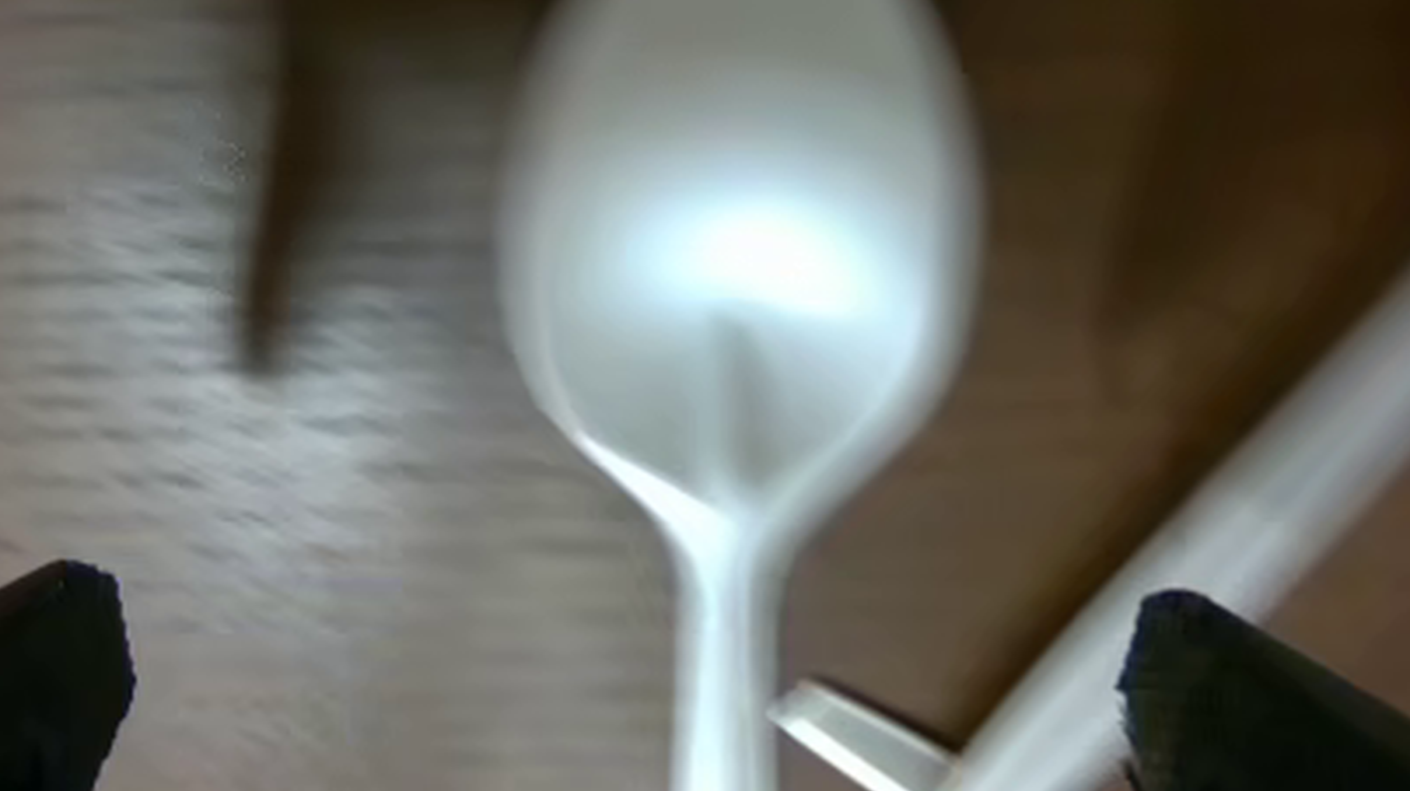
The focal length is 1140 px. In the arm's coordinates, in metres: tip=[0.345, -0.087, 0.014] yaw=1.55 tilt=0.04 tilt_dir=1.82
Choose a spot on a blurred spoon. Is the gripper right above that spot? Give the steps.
Blurred spoon: pixel (732, 292)
Spot straight below the gripper: (605, 477)
Error right in the image ≈ 0.012 m
Error up in the image ≈ 0.023 m
Image right, in the arm's axes = (cos(yaw), sin(yaw)) = (cos(1.55), sin(1.55)) = (0.021, 1.000)
Image up, in the arm's axes = (-sin(yaw), cos(yaw)) = (-1.000, 0.021)
Move = error right · image right + error up · image up = 0.012 · (0.021, 1.000) + 0.023 · (-1.000, 0.021) = (-0.023, 0.012) m
Target = tip + move = (0.345, -0.087) + (-0.023, 0.012) = (0.322, -0.075) m
Length of the move = √((-0.023)² + 0.012²) = 0.026 m
Lined up (within 0.02 m)? 0.026 ≥ 0.02, so no
